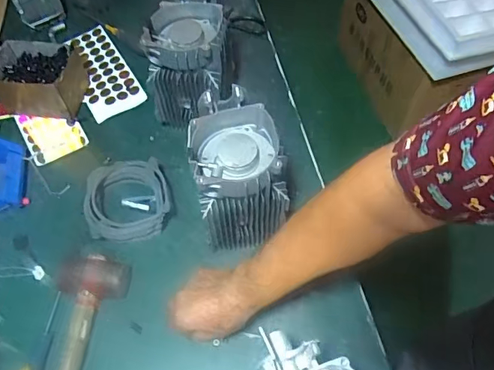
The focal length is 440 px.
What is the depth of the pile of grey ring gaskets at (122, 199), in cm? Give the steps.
Edge pixels: (82, 203), (173, 203)
Real span ≈ 14.3 cm
Apparent span = 173 - 82 = 91 px
Depth = focal length × real span / apparent span = 440 × 14.3 / 91 = 69.1 cm
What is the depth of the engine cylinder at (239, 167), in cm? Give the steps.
Edge pixels: (210, 90), (247, 249)
Real span ≈ 23.8 cm
Apparent span = √((247 - 210)² + (249 - 90)²) = 163 px
Depth = focal length × real span / apparent span = 440 × 23.8 / 163 = 64.2 cm
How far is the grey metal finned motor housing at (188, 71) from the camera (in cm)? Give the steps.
Edge pixels: (182, 1), (182, 127)
Real span ≈ 21.4 cm
Apparent span = 127 - 1 = 126 px
Depth = focal length × real span / apparent span = 440 × 21.4 / 126 = 74.7 cm
